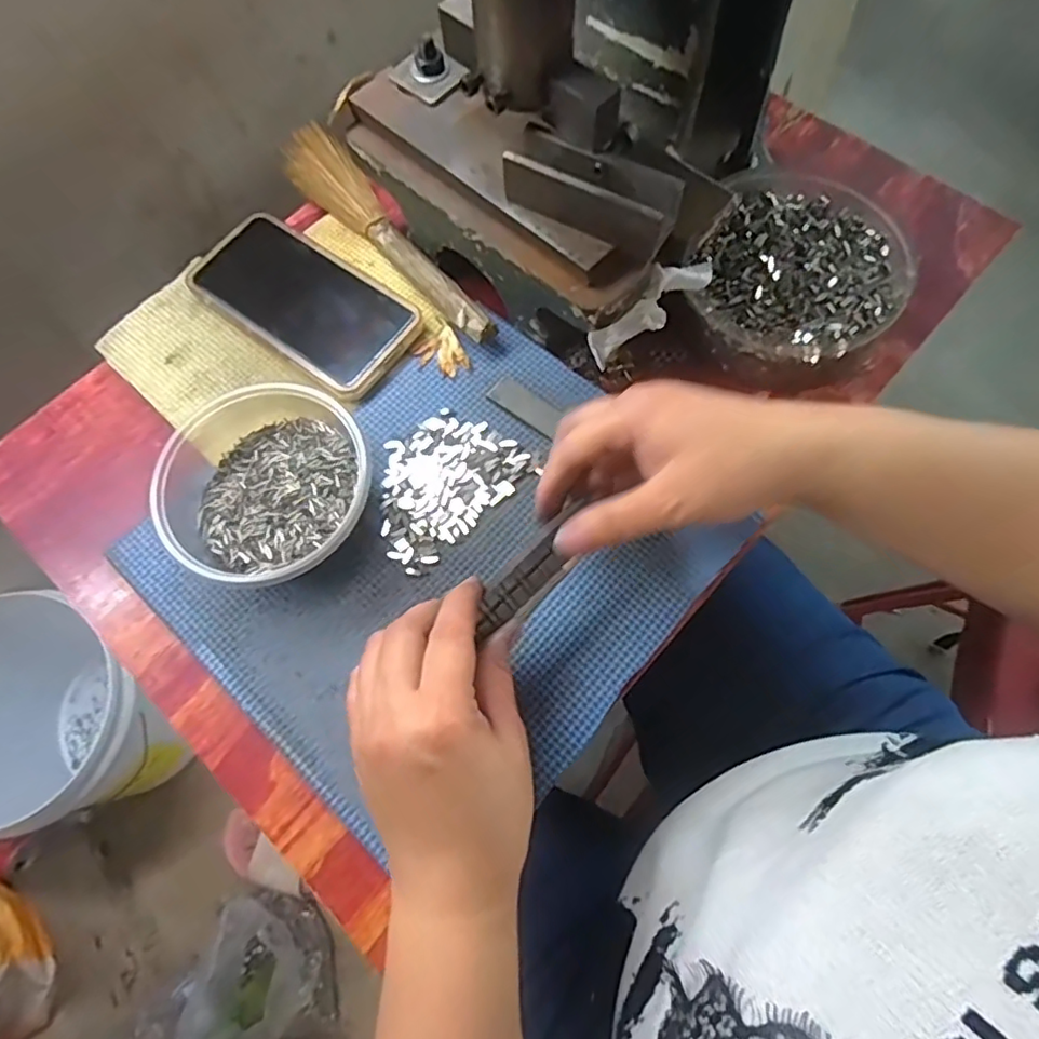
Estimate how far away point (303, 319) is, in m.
0.42
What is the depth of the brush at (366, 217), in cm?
43.6
